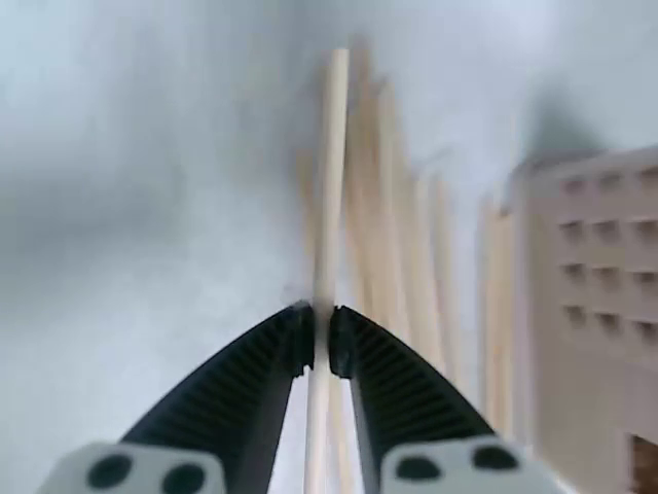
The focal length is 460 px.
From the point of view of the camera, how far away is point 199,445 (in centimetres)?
8.2

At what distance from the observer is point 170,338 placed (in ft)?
0.560

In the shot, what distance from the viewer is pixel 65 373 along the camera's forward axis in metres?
0.162

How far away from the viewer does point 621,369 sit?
16.2cm

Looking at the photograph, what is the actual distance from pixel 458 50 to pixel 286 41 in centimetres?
7.1

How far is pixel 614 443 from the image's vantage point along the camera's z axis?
166 mm

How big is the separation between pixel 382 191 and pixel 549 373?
4.09 inches

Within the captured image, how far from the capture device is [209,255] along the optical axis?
0.567ft

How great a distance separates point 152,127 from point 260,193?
4.4 cm

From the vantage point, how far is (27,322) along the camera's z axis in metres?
0.158

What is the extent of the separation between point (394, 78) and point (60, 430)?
17.9cm

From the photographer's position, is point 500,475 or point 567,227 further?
point 567,227

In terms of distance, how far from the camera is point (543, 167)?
206mm

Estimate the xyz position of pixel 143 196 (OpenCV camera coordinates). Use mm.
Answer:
(-70, -18, 166)

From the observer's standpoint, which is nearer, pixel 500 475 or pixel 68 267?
pixel 500 475

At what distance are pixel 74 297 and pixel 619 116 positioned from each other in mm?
242

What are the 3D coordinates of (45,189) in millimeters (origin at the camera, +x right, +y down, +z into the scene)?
(-100, -20, 158)

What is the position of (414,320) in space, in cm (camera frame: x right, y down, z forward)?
(3.2, 3.1, 19.5)

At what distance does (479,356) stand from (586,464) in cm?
5.5

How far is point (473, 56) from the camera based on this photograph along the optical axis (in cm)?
19.4
